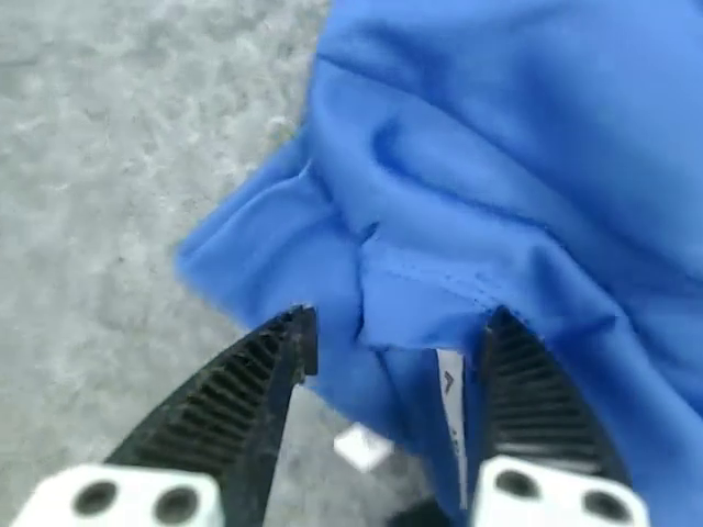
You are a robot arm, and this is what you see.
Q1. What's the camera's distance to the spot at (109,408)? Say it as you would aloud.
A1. Six inches

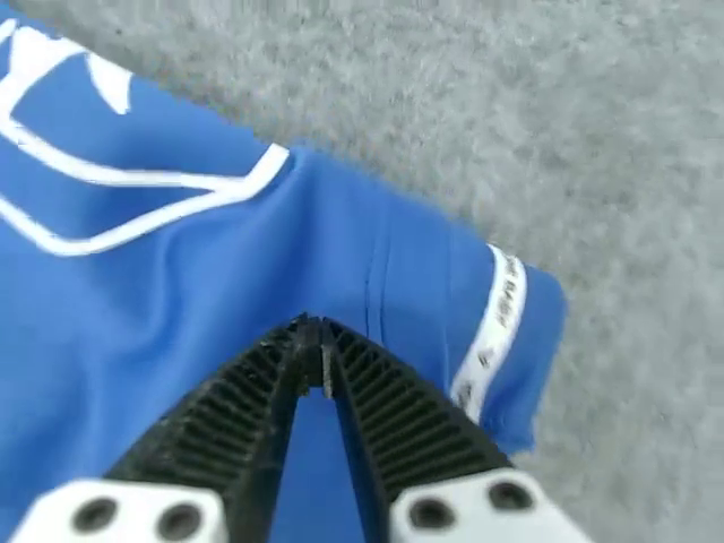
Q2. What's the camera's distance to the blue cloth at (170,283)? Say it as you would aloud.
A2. Six inches

